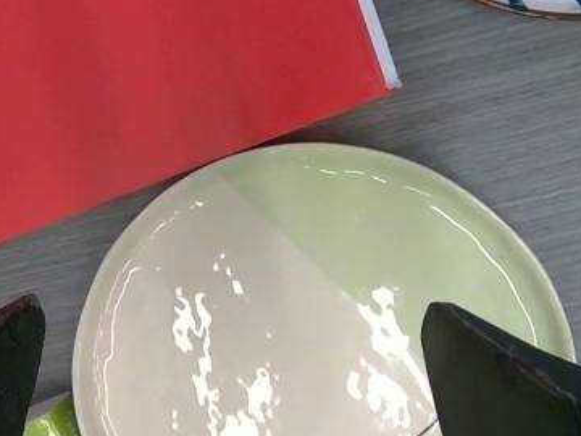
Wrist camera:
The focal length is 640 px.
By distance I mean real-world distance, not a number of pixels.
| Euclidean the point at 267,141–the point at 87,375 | 12.9 centimetres |
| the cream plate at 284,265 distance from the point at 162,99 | 8.4 centimetres |
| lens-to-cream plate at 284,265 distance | 26.4 centimetres |
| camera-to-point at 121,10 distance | 25.0 centimetres |
